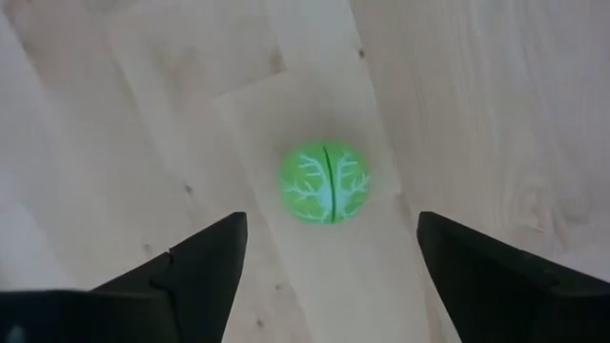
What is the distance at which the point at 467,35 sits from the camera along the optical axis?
0.600 ft

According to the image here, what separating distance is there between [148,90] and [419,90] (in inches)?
6.53

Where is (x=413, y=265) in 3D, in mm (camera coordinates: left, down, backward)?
(-74, 64, -216)

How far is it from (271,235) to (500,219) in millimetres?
158

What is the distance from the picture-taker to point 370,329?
0.745ft

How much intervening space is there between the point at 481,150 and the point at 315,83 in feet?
0.380

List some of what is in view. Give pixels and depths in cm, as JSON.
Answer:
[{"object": "light-green ball", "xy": [325, 183], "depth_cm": 15.9}]

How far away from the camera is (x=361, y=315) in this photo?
0.224m

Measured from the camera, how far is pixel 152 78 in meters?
0.185

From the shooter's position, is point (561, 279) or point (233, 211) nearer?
point (561, 279)

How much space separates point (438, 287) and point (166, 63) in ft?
0.601

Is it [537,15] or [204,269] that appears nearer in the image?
[204,269]

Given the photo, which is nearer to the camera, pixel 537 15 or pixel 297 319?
pixel 537 15

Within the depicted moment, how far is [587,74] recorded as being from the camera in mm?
189

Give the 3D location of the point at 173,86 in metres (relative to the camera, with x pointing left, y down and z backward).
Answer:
(0.081, -0.053, -0.186)

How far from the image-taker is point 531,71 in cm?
18.8

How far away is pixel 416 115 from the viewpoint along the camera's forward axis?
0.633 ft

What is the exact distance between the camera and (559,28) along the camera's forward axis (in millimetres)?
183
